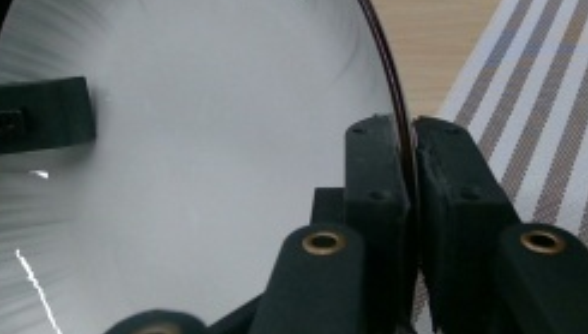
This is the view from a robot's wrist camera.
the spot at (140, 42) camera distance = 183 millimeters.
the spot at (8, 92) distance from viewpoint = 185 millimeters.
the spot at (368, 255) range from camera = 76 millimeters.
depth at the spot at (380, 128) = 97 millimeters.
